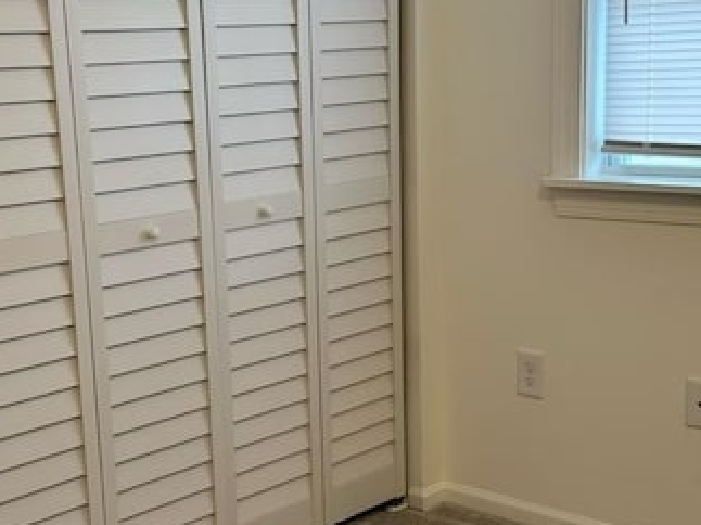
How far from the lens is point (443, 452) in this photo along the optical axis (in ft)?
9.72

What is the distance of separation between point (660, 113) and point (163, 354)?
1.27 meters

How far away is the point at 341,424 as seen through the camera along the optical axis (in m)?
2.76

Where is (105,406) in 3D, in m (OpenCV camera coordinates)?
(-0.52, 0.30, 2.24)

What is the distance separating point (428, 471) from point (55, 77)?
1525 millimetres

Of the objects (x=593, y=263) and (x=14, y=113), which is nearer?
(x=14, y=113)

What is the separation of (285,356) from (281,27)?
0.80 m

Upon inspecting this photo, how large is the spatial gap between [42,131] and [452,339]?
4.29 ft

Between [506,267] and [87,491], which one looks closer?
[87,491]

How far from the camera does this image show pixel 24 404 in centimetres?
211

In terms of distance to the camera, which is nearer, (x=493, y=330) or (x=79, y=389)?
(x=79, y=389)

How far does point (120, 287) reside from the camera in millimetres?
2222

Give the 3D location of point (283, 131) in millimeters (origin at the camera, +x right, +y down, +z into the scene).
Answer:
(-160, -313, 2457)

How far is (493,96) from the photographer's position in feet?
8.67

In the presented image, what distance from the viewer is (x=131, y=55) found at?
214 cm

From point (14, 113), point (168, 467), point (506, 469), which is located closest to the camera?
point (14, 113)

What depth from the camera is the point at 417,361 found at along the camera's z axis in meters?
2.86

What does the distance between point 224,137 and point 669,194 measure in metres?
1.03

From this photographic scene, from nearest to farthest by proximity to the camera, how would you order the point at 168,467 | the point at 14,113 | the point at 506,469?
the point at 14,113 < the point at 168,467 < the point at 506,469

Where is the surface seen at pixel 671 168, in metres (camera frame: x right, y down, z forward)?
(0.76, -0.22, 2.47)

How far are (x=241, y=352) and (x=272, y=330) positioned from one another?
0.32 ft

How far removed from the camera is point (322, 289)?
262 centimetres

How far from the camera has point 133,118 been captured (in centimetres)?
217
